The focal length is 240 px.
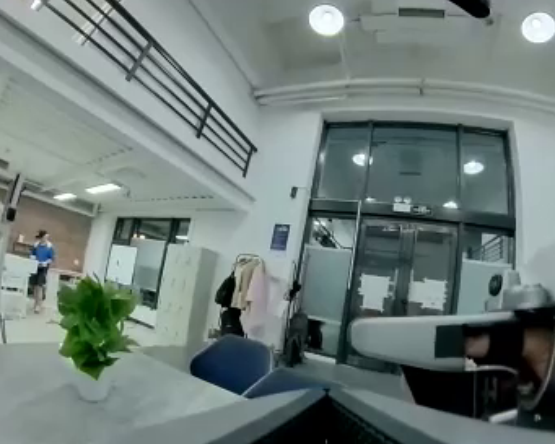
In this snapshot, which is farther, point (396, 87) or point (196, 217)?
point (196, 217)

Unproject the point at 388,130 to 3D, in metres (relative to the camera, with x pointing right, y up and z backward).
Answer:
(2.035, 1.819, -4.380)

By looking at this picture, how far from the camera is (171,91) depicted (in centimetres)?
323.5

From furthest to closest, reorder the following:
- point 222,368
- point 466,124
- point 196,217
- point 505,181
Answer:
point 196,217
point 466,124
point 505,181
point 222,368

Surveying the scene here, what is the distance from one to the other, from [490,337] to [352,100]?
5176 mm

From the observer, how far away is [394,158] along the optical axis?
4.136 metres

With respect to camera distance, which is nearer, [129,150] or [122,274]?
[129,150]

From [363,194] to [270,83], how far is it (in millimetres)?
3079

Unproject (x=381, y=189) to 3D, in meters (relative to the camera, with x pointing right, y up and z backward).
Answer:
(1.765, 0.610, -4.027)

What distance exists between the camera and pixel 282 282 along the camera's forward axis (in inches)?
144.53

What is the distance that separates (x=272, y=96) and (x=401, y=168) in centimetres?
290.2

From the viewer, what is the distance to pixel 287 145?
4761mm

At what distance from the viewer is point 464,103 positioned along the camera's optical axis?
350.2cm

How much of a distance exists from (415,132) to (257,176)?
10.112 feet

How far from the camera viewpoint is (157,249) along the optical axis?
18.208ft

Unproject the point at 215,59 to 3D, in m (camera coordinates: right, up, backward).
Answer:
(-1.103, 2.753, -3.964)

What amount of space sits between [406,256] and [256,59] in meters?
4.552

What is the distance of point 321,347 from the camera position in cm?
356.0

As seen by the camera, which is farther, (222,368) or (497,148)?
(497,148)

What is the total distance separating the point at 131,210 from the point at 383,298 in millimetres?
6092

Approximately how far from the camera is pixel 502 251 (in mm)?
2854

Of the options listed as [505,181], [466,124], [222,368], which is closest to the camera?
[222,368]

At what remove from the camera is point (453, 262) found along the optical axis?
3.125 meters
